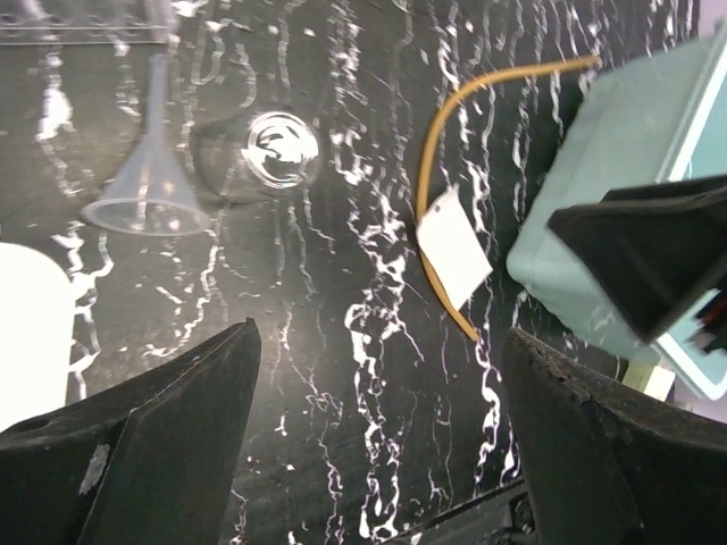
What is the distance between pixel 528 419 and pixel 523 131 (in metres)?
0.402

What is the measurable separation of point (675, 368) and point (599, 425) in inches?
15.01

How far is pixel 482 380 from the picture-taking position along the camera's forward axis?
470 mm

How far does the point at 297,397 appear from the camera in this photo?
1.204ft

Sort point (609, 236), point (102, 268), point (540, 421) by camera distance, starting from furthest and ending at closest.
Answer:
point (102, 268) → point (609, 236) → point (540, 421)

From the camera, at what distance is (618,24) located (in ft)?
1.733

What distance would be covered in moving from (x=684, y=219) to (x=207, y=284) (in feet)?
0.882

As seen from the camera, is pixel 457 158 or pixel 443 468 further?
pixel 443 468

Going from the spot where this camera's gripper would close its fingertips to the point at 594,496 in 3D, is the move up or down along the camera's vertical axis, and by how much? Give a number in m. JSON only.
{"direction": "down", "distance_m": 0.020}

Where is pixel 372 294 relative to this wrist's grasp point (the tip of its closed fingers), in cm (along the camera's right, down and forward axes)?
(0.3, -0.1, 24.4)

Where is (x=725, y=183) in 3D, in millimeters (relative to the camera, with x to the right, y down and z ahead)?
(174, -43, 227)

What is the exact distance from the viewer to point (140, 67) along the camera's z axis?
29.2 cm

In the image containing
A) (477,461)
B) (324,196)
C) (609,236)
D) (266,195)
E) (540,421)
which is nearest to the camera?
(540,421)

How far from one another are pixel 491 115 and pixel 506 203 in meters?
0.083

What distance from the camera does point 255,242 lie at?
339 mm

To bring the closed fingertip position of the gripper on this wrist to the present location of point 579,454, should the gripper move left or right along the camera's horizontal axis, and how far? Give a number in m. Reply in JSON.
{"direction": "right", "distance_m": 0.036}

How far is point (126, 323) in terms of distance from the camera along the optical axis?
0.301 metres

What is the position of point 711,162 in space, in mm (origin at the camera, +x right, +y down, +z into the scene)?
(400, -126, 542)

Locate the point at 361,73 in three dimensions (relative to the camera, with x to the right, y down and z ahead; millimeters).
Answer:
(-1, -149, 369)

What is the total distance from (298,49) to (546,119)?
0.268 metres

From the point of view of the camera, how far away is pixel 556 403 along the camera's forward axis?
3.96 inches

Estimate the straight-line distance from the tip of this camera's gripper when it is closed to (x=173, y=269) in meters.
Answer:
0.206

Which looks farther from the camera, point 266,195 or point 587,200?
point 587,200

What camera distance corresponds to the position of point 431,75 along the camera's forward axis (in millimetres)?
402

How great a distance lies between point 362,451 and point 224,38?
1.055ft

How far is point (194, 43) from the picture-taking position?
0.306m

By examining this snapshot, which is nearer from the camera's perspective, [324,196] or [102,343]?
[102,343]
